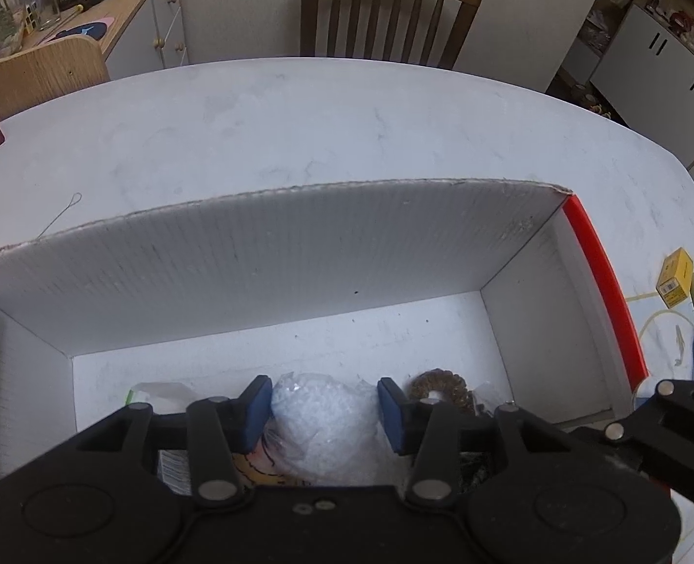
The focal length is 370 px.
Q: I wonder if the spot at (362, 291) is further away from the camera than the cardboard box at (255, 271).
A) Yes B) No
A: A)
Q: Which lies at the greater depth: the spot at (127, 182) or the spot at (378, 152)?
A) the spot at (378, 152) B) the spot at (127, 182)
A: A)
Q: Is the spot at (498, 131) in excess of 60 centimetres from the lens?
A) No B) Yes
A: A)
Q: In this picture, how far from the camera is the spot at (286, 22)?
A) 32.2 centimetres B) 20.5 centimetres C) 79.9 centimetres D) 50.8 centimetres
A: C)
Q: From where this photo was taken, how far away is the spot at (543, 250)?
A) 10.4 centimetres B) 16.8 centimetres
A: B)
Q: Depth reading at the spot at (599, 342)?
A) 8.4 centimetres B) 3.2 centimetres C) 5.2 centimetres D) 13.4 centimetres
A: D)
